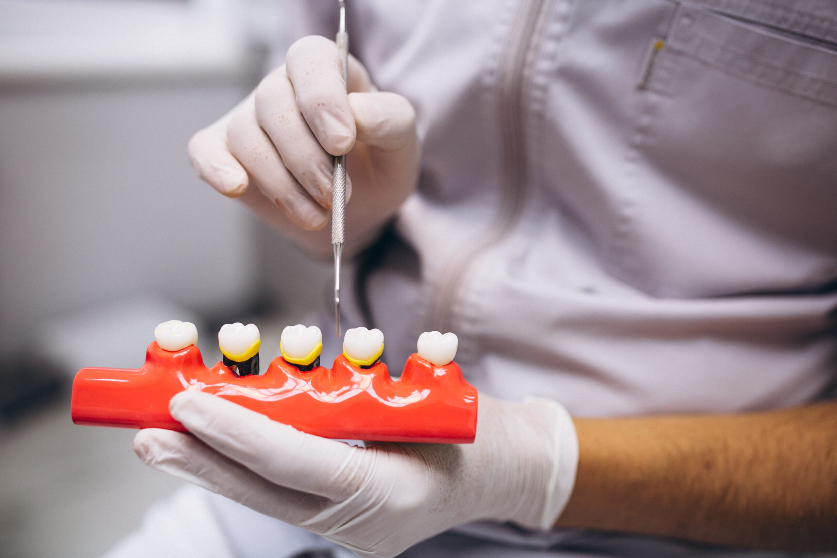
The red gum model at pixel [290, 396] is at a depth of 313 mm.
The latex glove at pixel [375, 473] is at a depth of 310 mm.
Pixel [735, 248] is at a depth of 419 mm.
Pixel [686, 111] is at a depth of 405 mm.
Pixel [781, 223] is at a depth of 411 mm.
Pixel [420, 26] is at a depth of 459 mm.
